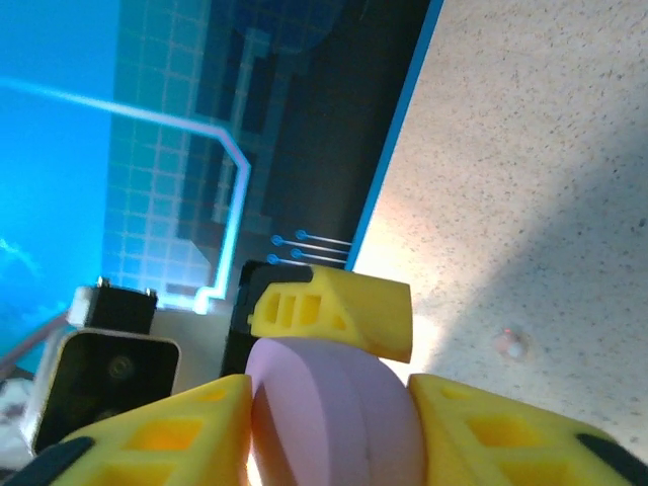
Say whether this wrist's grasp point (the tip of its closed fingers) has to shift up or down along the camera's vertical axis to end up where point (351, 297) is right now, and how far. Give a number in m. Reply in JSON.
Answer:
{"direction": "up", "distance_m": 0.020}

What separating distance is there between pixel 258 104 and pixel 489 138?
1.158ft

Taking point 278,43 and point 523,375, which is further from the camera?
point 278,43

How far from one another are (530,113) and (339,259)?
44.6cm

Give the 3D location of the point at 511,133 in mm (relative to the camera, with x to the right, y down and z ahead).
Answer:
(170, -104, 358)

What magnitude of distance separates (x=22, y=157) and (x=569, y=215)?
68.0 centimetres

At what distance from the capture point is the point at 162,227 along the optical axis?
64.4 centimetres

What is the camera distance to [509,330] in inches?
12.36

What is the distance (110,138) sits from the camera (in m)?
0.576

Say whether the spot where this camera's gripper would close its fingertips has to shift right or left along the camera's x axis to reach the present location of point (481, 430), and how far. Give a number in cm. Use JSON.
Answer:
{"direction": "right", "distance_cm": 2.7}

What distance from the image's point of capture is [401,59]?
617 mm

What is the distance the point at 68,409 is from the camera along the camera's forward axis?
4.96 inches

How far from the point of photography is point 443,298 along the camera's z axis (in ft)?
1.352

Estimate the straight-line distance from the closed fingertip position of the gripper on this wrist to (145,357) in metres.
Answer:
0.084

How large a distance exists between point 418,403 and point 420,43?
61.6 centimetres

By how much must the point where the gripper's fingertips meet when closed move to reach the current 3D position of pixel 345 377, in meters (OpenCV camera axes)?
(0.002, -0.010, -0.019)

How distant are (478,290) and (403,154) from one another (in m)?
0.265

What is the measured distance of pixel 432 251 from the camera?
449 mm

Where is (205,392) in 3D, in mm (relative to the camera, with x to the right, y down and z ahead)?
(-24, 30, 80)

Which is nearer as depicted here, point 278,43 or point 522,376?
point 522,376

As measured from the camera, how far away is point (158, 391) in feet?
0.478

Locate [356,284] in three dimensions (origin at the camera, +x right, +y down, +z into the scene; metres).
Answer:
(0.009, 0.011, 0.119)

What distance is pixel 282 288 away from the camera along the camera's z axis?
5.38 inches

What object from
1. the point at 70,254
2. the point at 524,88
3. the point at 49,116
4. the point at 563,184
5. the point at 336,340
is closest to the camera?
the point at 336,340

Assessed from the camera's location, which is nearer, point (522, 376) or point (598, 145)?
point (598, 145)

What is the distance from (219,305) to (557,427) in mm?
698

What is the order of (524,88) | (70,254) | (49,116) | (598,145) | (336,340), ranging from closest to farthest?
(336,340)
(598,145)
(524,88)
(49,116)
(70,254)
